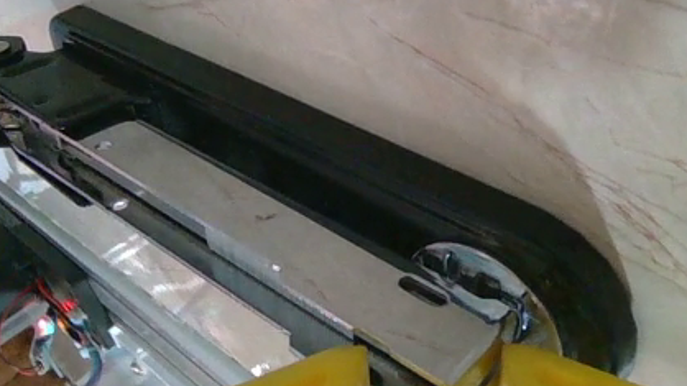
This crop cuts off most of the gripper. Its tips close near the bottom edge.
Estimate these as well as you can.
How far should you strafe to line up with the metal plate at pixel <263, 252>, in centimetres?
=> left 2.6 centimeters
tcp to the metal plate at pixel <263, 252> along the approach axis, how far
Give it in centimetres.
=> about 1.6 centimeters
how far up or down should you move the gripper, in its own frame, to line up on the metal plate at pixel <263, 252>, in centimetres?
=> up 1.1 centimeters
